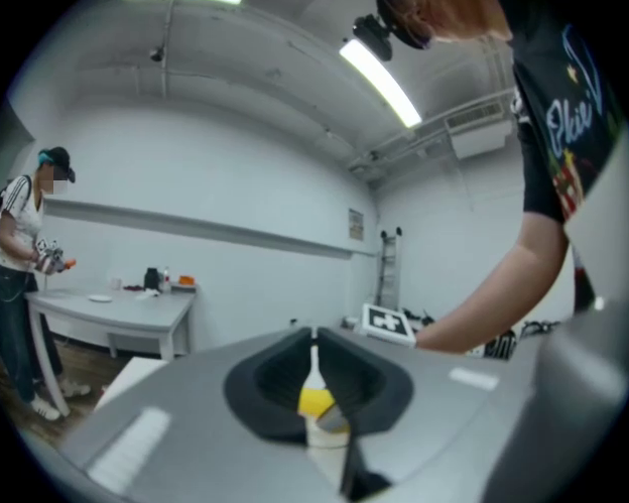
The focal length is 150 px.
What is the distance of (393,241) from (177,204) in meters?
3.315

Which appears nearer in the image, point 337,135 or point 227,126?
point 227,126

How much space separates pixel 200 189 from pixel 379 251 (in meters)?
3.064

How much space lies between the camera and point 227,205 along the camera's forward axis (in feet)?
4.710

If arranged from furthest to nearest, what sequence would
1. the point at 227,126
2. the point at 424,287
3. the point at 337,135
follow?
1. the point at 424,287
2. the point at 337,135
3. the point at 227,126

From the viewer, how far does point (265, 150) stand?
1.732 metres

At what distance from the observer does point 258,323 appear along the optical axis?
5.297 feet

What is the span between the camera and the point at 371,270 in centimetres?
287.6

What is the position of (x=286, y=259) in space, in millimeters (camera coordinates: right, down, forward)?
(-353, 103, 1910)

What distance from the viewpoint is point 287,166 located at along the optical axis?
1.916m

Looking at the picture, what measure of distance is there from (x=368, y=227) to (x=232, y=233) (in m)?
2.407

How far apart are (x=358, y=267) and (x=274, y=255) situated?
1.537 m

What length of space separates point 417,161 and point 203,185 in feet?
11.505

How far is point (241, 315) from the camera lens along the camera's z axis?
4.961ft

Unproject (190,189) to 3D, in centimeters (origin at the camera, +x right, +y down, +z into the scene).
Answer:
(-125.1, -63.3, 121.2)

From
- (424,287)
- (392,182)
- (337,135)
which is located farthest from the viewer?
(392,182)

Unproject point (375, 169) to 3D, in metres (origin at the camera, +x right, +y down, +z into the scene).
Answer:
(1.199, -1.606, 2.669)

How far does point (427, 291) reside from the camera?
2.127 m

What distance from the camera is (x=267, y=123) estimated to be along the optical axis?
69.59 inches

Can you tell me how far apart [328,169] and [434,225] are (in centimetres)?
203.2

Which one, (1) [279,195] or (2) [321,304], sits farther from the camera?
(2) [321,304]

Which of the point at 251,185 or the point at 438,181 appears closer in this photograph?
the point at 251,185

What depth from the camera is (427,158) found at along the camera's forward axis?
222.7 cm
